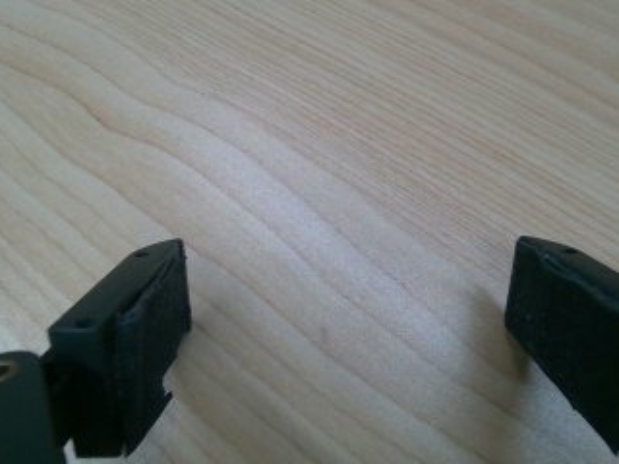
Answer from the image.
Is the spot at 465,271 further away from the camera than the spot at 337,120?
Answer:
no
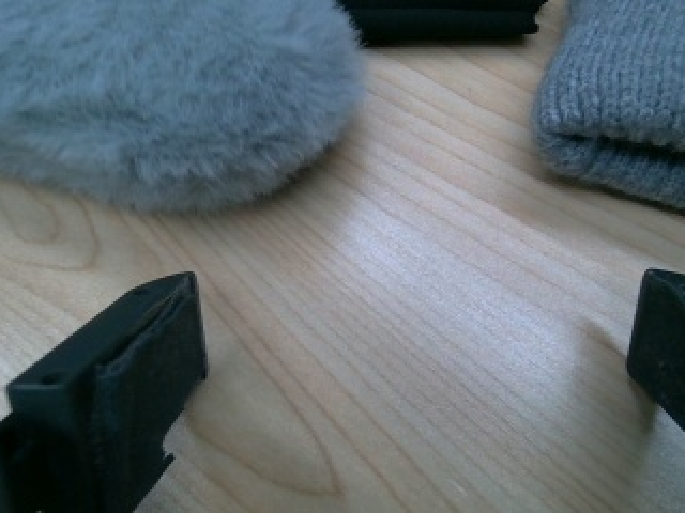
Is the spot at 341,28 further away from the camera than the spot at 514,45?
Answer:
no
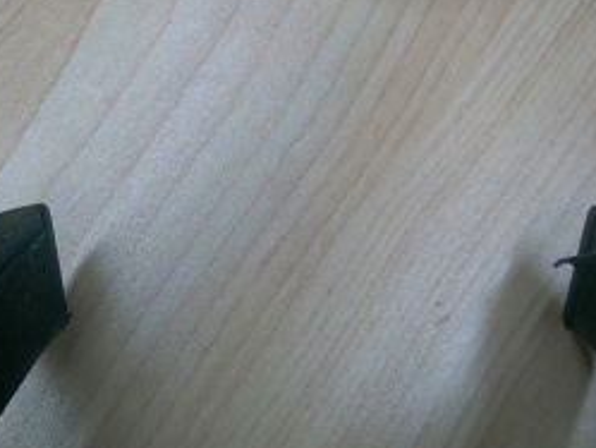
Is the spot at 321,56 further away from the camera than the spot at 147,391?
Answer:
yes
